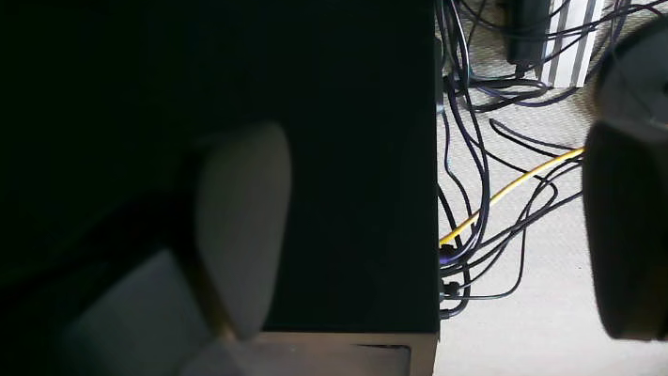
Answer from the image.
Tell me the distance from the camera to the black case at (119, 77). Report lengths in cm. A rough figure will do. Digits only. Answer: 43
What depth does the camera see the surface at (230, 9) at in cm? A rough figure will do. Digits only. Answer: 49
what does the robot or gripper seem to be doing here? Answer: it looks like it's working around the cables plugged into a dark box, maybe to plug in or unplug one.
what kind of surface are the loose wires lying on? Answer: a pale, whitish textured surface
Looking at this photo, what's the depth of the surface at (311, 368) in cm? A rough figure will do. Digits only. Answer: 31
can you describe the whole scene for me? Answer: a big dark box with a lighter metal-looking edge fills much of the left and middle of the view. a tangle of mostly black cables, plus one yellow one, runs along its right side over a pale surface. blurry gripper parts show up close to the camera on the left and right.
